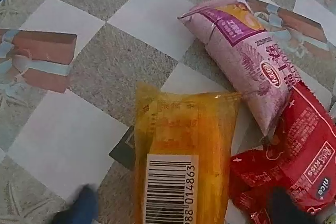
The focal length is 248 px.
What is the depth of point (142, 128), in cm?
12.8
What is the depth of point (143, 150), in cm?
12.4
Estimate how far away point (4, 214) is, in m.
0.12
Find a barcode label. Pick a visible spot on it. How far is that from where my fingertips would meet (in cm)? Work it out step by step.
Where the fingertips would meet: pixel (180, 186), depth ≈ 13.1 cm
Barcode label: pixel (187, 179), depth ≈ 11.2 cm
Forward = object depth − fingertip depth = 11.2 − 13.1 = -1.9 cm
Right of the fingertips ≈ 0.3 cm
Down from the fingertips ≈ -0.8 cm
Distance = √(forward² + right² + down²) = √((-1.9)² + 0.3² + (-0.8)²) = 2.1 cm
